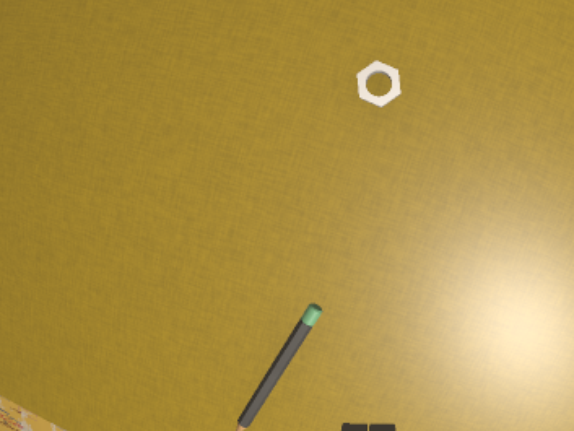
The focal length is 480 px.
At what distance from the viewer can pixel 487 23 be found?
10.96 inches

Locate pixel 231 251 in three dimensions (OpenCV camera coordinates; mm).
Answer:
(-39, 25, 339)

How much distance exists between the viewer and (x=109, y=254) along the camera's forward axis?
359mm

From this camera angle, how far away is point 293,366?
34.7cm

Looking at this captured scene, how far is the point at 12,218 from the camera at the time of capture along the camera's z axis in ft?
1.225

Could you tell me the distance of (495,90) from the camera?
0.285 m

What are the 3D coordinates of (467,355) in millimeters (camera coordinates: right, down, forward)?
(130, 101, 320)

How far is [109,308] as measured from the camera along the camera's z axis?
0.368 meters

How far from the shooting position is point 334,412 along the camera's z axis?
348 millimetres

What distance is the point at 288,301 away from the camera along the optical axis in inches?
13.30

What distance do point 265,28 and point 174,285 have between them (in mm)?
194
